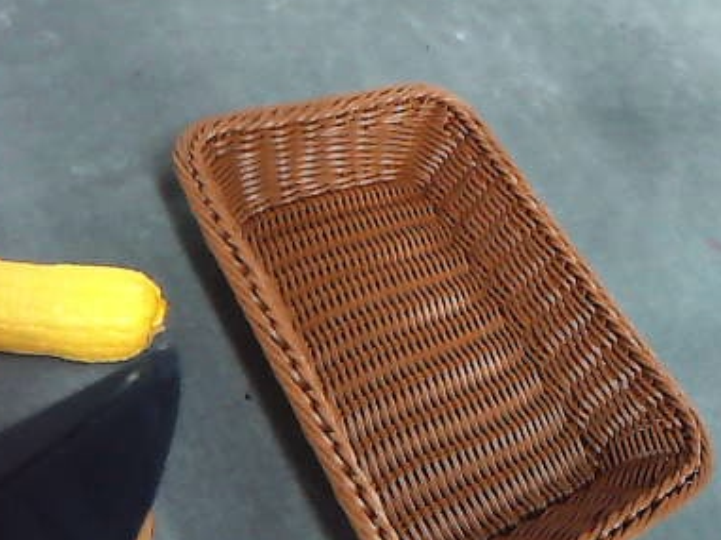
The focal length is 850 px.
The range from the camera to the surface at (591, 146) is 663 mm.
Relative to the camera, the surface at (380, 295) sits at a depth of 514 mm.
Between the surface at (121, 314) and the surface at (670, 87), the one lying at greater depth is the surface at (670, 87).
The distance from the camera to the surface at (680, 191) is 658 mm.
